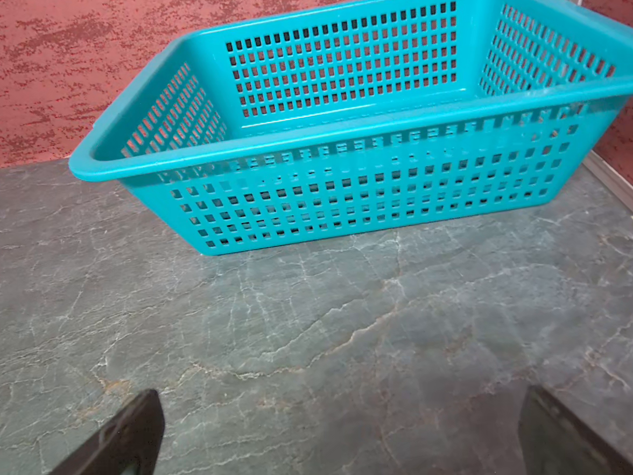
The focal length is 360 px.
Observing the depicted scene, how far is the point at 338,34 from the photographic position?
37.7 centimetres

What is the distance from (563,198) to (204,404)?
0.285 m

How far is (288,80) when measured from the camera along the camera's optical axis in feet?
1.324

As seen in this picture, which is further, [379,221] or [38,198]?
[38,198]

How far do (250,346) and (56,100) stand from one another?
41.5 centimetres

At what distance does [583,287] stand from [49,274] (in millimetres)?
403

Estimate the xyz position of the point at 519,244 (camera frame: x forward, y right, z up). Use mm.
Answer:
(250, 145, -4)

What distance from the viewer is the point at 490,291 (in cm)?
23.0

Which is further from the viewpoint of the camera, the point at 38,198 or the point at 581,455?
the point at 38,198

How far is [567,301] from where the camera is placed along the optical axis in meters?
0.215

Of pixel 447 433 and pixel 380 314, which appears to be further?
pixel 380 314

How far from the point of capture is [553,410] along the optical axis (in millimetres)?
83

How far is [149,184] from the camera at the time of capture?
0.730ft

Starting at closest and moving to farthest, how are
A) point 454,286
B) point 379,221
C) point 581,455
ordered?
point 581,455 → point 454,286 → point 379,221

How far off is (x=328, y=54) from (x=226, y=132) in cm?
14.1

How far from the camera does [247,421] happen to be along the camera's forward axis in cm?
20.5

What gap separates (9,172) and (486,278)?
1.808ft

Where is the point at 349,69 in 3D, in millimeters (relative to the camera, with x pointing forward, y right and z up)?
(400, 38, 180)

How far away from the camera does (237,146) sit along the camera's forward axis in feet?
0.633

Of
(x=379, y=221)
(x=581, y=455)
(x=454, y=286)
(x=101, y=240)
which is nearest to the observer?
(x=581, y=455)

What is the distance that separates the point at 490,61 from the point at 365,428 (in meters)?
0.351

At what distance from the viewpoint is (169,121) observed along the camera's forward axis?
12.19 inches

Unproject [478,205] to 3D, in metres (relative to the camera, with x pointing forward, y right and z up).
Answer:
(0.261, 0.120, 0.022)
